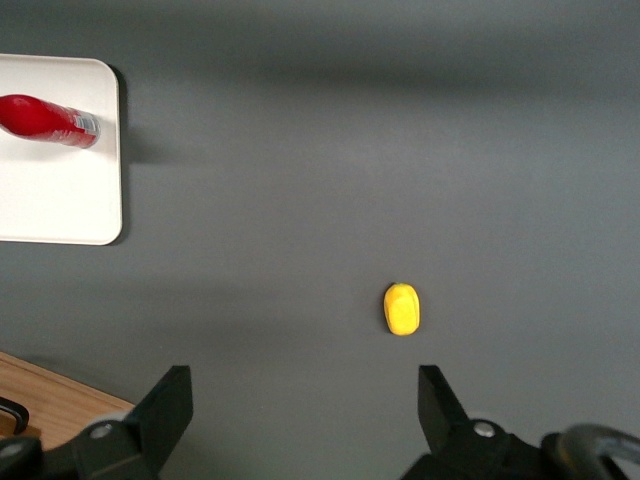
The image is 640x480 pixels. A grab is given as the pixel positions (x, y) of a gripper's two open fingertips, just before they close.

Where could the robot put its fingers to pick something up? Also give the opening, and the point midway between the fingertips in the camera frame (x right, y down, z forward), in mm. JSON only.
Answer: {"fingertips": [[377, 306], [422, 305]], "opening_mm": 69, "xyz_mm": [114, 100, 585]}

